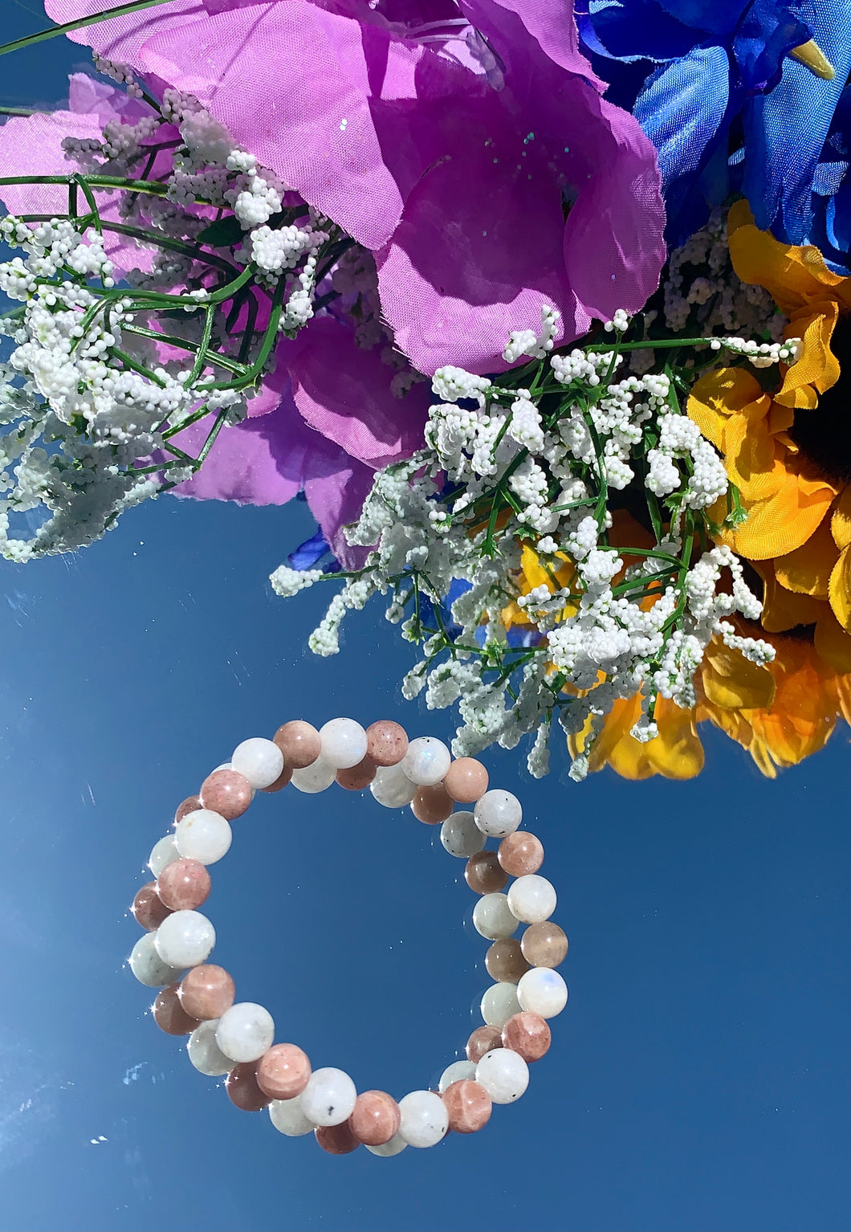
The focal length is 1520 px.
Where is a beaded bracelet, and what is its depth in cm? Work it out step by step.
Position in the image: (255, 1025)
Endpoints: (200, 793), (521, 1091)
Size in pixels = √((521 - 200)² + (1091 - 793)²) = 438 px
Real size ≈ 6.9 cm
Distance = focal length × real size / size in pixels = 1520 × 6.9 / 438 = 23.9 cm
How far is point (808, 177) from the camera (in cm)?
14.2
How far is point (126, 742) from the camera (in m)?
0.255
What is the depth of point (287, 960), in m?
0.266
